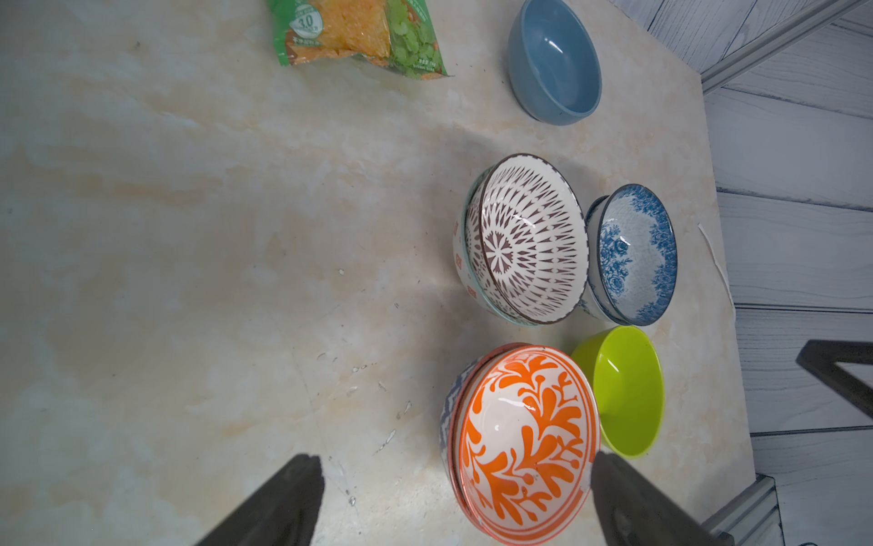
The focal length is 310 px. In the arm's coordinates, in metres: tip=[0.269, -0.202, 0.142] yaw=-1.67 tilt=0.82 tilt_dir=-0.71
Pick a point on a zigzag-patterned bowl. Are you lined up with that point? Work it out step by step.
Zigzag-patterned bowl: pixel (449, 415)
Where the gripper would land if it went straight down: (342, 395)
Error right in the picture ≈ 0.053 m
Error up in the picture ≈ -0.009 m
Picture right, in the arm's axes = (cos(yaw), sin(yaw)) = (cos(-1.67), sin(-1.67)) = (-0.099, -0.995)
Picture up, in the arm's axes = (-sin(yaw), cos(yaw)) = (0.995, -0.099)
Move = error right * picture right + error up * picture up = 0.053 * (-0.099, -0.995) + (-0.009) * (0.995, -0.099) = (-0.014, -0.052) m
Goal = tip + move = (0.269, -0.202) + (-0.014, -0.052) = (0.255, -0.254) m
Distance to move = sqrt((-0.014)^2 + (-0.052)^2) = 0.054 m
Lined up (within 0.02 m)? 0.054 >= 0.02, so no
